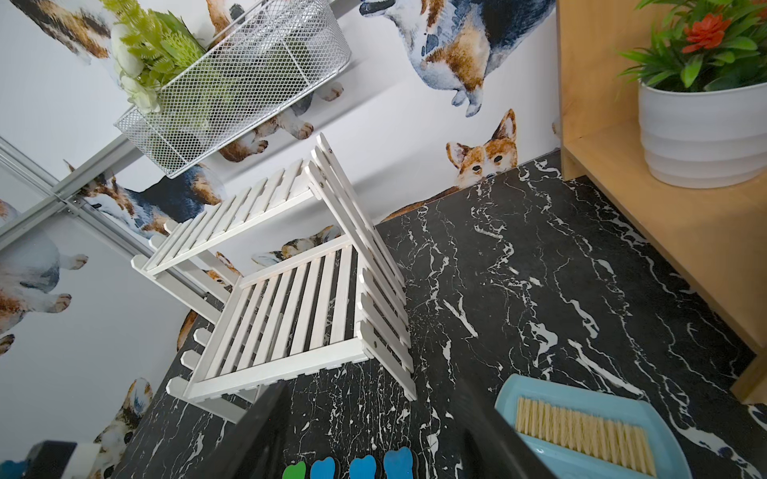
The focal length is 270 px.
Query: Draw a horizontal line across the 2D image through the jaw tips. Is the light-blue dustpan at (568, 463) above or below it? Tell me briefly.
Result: The light-blue dustpan at (568, 463) appears below the jaw tips in the 2D image.
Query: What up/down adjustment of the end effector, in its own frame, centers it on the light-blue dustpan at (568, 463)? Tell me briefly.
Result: Move 20.0 cm down.
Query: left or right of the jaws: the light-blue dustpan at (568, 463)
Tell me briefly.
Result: Right, no doubt.
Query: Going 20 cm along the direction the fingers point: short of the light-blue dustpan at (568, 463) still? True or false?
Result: false
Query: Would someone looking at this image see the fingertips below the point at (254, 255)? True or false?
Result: True.
